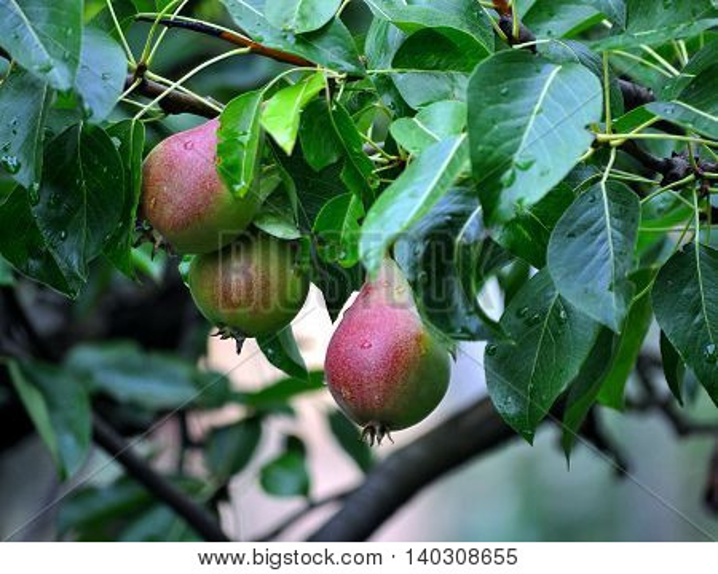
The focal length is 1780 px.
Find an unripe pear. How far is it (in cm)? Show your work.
Position in the image: (386, 359)
Endpoints: (383, 263), (388, 432)
Apparent span = √((388 - 383)² + (432 - 263)²) = 169 px
Physical span ≈ 7.4 cm
Distance from the camera = focal length · physical span / apparent span = 1780 · 7.4 / 169 = 77.9 cm
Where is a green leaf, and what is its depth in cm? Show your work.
Position in the image: (527, 128)
Endpoints: (493, 222), (549, 62)
Apparent span = √((549 - 493)² + (222 - 62)²) = 170 px
Physical span ≈ 6.4 cm
Distance from the camera = focal length · physical span / apparent span = 1780 · 6.4 / 170 = 67.0 cm
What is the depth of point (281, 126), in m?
0.707
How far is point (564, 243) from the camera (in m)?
0.719
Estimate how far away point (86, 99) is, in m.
0.702
